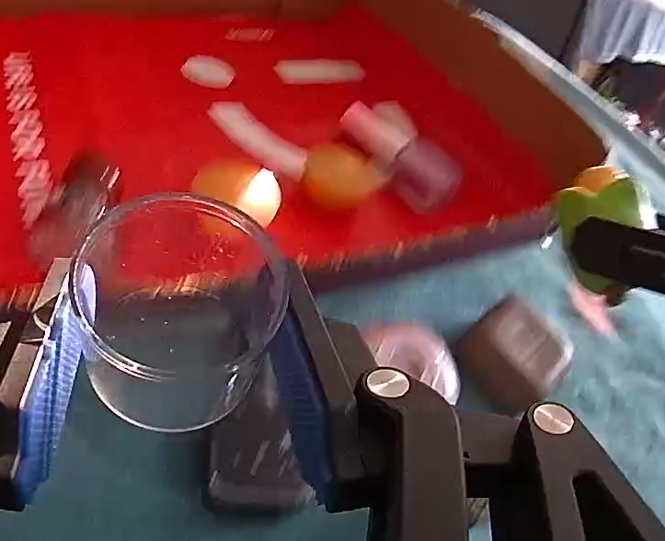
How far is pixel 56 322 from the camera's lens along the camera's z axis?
0.090m

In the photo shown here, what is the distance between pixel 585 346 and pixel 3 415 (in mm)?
276

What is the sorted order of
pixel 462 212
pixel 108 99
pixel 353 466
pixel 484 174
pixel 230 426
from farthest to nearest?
pixel 484 174 → pixel 462 212 → pixel 108 99 → pixel 230 426 → pixel 353 466

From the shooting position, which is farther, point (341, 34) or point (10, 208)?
point (341, 34)

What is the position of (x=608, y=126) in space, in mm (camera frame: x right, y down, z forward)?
(277, -118, 499)

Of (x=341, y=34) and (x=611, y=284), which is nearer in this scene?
(x=611, y=284)

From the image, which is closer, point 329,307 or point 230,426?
point 230,426

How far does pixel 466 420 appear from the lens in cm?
8.8

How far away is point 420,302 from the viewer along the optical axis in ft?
0.856

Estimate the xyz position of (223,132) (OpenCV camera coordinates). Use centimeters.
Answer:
(-5.7, -7.3, 29.0)

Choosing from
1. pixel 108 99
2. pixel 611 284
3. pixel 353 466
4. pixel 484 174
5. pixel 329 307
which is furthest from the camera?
pixel 484 174

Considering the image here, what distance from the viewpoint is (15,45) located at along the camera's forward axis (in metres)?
0.283

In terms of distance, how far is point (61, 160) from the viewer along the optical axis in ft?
0.772

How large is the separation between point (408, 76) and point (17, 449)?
0.373 metres

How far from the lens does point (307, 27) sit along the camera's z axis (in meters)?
0.419

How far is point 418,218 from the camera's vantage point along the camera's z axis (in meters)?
0.298

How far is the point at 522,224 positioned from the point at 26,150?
0.789 ft

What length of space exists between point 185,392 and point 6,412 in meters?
0.044

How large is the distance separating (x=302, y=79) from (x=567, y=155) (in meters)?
0.182

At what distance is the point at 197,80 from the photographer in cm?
31.9

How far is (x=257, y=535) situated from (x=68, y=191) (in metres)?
0.140

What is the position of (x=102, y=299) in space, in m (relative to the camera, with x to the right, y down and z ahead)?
(-0.044, 0.007, 0.106)

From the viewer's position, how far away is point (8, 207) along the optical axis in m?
0.205
